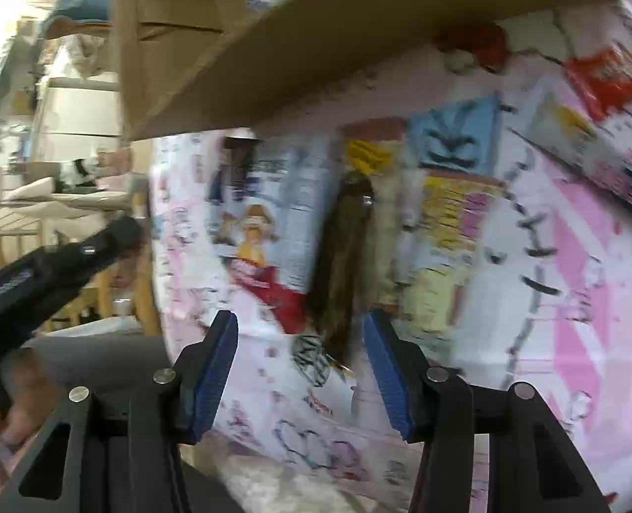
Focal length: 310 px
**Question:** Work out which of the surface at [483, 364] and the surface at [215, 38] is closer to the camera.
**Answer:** the surface at [483, 364]

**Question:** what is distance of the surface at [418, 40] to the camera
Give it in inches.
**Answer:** approximately 4.7 inches

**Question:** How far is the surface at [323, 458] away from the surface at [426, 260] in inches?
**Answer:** approximately 5.8 inches

